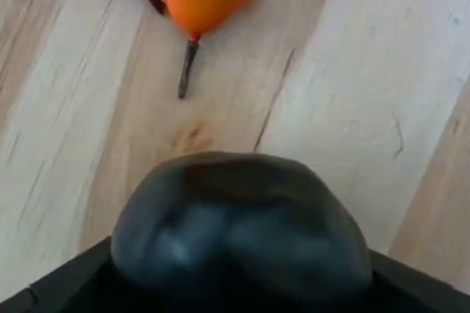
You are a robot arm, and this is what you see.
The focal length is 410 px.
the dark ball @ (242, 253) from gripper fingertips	3.8 centimeters.
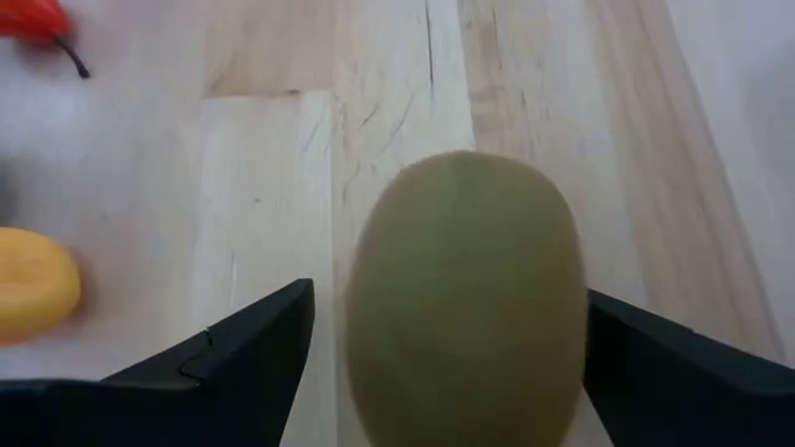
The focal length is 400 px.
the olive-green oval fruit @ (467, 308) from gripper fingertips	3.0 centimeters.
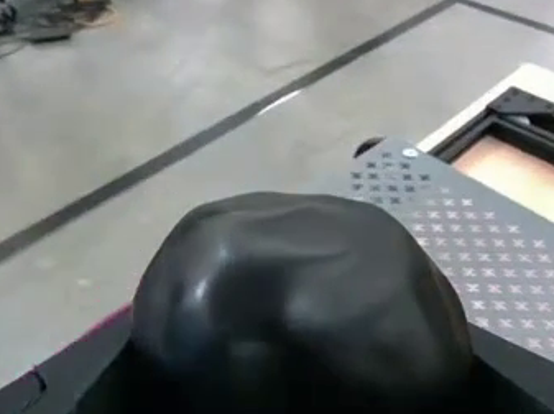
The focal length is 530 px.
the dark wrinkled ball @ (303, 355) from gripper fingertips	3.8 centimeters.
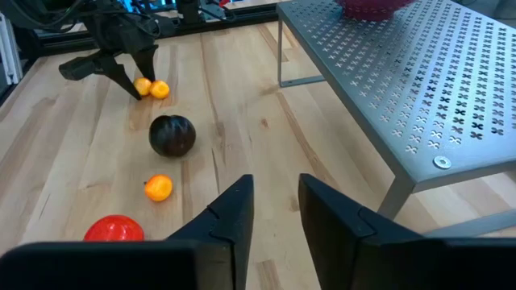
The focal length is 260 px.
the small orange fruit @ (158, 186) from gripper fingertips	23.1 centimeters.
